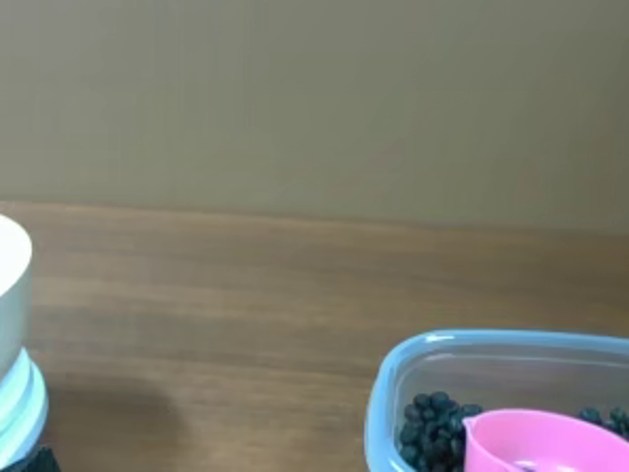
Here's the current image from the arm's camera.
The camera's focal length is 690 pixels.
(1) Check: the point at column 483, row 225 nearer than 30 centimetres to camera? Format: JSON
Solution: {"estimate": false}
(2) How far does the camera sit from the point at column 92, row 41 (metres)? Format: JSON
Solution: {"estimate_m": 0.610}
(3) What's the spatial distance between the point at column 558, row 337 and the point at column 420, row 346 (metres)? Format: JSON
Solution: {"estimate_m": 0.070}
